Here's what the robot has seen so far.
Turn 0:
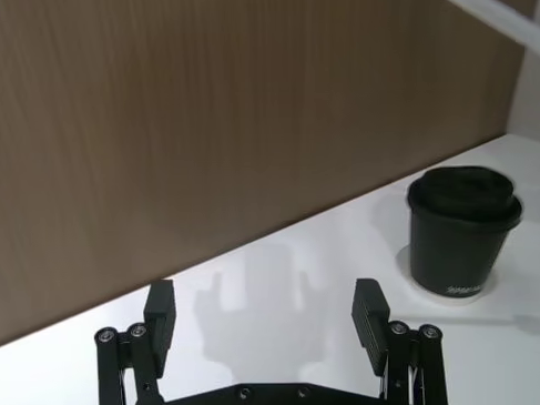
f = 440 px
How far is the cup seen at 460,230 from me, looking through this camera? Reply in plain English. Approximately 342 millimetres.
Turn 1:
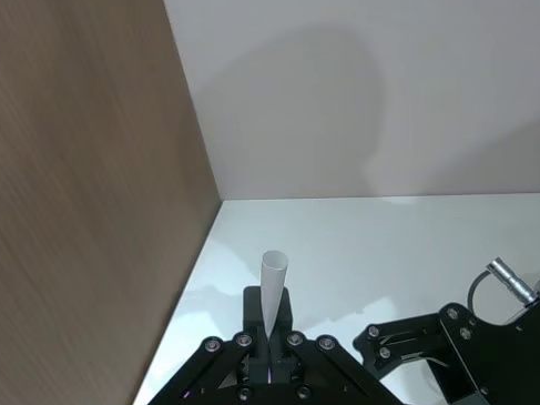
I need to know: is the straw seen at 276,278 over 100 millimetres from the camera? yep
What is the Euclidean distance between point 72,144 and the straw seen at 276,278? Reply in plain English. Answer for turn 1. Somewhere around 296 millimetres.
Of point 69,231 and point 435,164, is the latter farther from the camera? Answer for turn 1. yep
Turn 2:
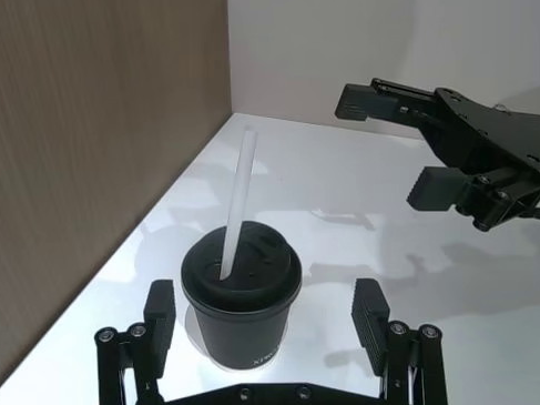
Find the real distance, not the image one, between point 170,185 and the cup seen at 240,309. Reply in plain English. Just about 323 millimetres.
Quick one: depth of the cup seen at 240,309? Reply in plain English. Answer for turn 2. Somewhere near 293 millimetres.
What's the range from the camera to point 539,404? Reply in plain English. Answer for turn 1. I'd estimate 195 millimetres.
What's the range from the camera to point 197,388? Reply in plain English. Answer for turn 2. Depth: 344 millimetres.
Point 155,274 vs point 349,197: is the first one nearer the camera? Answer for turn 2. yep
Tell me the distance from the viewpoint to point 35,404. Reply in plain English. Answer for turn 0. Approximately 292 millimetres.
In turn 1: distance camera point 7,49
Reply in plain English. Around 313 millimetres.
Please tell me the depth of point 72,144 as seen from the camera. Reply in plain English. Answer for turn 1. 380 millimetres or so.
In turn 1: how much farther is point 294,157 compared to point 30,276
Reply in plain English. Roughly 342 millimetres.
